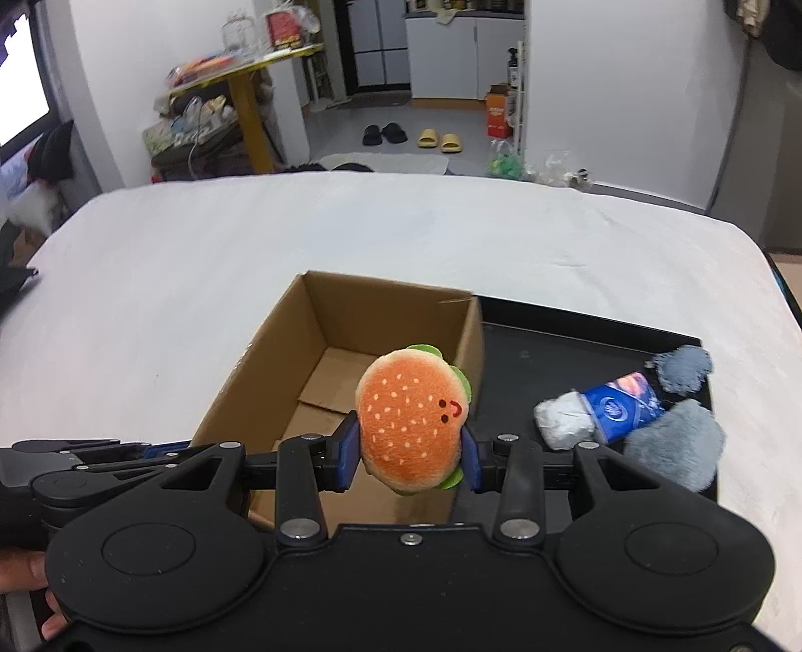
Between the smaller grey plush at pixel 684,368 and the black tray at pixel 551,345, the one more in the foreground is the smaller grey plush.
The orange plush hamburger at pixel 411,422 has a width of 1.5 inches.
The depth of the blue-and-white pack at pixel 601,413 is 11.0 inches.
From the viewpoint of this photo, the yellow-topped cluttered table at pixel 241,90 is 36.8 inches away.
The actual distance between the black tray at pixel 551,345 and the open cardboard box at pixel 351,320 is close to 7.9 inches.
Comparing the open cardboard box at pixel 351,320 with the orange plush hamburger at pixel 411,422, the nearer to the camera is the orange plush hamburger.
